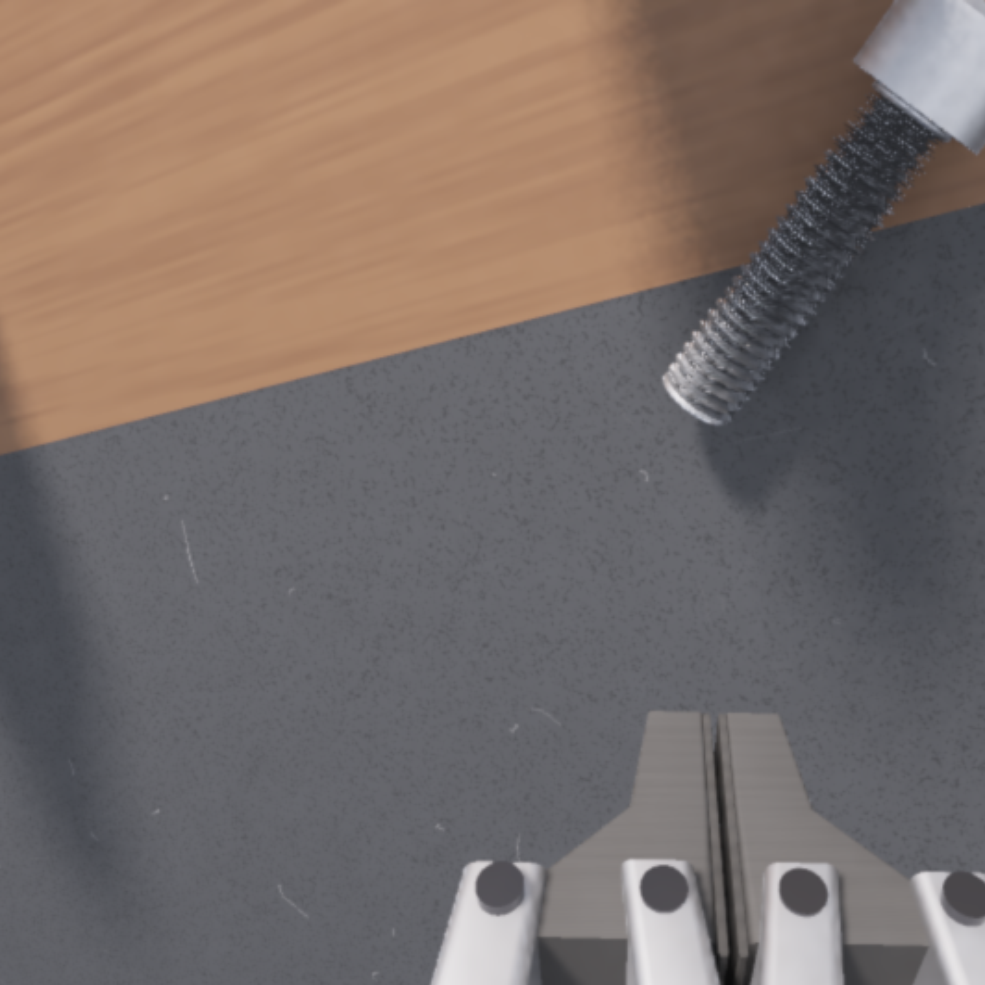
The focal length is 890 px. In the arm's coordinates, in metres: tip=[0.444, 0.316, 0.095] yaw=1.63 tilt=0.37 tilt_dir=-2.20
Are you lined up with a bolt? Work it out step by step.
Bolt: at (926, 99)
Going straight down, the gripper lands at: (800, 497)
Offset right in the picture: about 0.014 m
Offset up in the picture: about 0.075 m
Picture right, in the arm's axes = (cos(yaw), sin(yaw)) = (cos(1.63), sin(1.63)) = (-0.059, 0.998)
Picture up, in the arm's axes = (-sin(yaw), cos(yaw)) = (-0.998, -0.059)
Move = offset right * picture right + offset up * picture up = 0.014 * (-0.059, 0.998) + 0.075 * (-0.998, -0.059) = (-0.076, 0.010) m
Goal = tip + move = (0.444, 0.316) + (-0.076, 0.010) = (0.368, 0.326) m
Length of the move = sqrt((-0.076)^2 + 0.010^2) = 0.077 m
Lined up (within 0.02 m)? 0.077 >= 0.02, so no
